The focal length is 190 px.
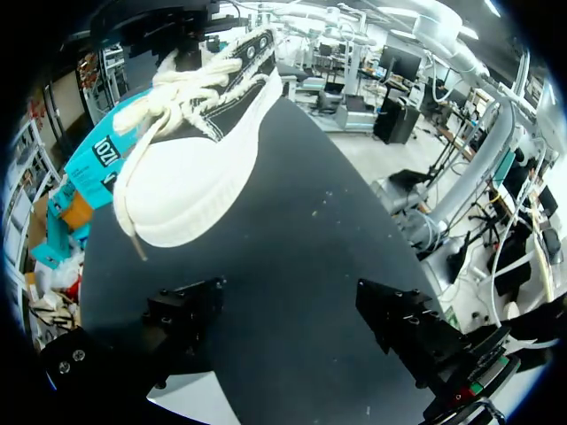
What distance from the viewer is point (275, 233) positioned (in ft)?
0.974

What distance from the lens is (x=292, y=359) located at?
0.624 feet

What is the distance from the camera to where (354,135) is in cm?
194.0

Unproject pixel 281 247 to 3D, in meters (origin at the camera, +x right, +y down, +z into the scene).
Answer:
(-0.012, 0.045, 0.283)

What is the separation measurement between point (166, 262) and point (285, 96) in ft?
4.570

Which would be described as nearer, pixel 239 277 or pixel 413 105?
pixel 239 277

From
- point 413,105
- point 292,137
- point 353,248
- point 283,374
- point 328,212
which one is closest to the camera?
point 283,374

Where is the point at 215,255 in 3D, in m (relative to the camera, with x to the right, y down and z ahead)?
(-0.113, 0.057, 0.268)

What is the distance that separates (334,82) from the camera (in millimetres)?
1842

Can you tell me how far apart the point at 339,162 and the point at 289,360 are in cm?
40.4

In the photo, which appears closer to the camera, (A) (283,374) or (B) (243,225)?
(A) (283,374)

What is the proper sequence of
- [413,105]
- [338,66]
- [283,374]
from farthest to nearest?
[338,66] → [413,105] → [283,374]

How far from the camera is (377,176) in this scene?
60.83 inches

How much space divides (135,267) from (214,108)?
30.3 cm

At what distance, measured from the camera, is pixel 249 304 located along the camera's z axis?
231 mm

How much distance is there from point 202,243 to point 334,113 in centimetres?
229.6

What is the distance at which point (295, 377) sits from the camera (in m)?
0.175

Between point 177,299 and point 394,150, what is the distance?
2368 mm

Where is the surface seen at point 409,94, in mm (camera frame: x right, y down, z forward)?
(2898, -2984, 3065)

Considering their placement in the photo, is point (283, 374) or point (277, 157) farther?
point (277, 157)

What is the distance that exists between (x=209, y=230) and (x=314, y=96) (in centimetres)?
305.5

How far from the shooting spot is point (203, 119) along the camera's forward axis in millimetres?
93

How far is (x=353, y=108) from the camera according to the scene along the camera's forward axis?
5.462 feet
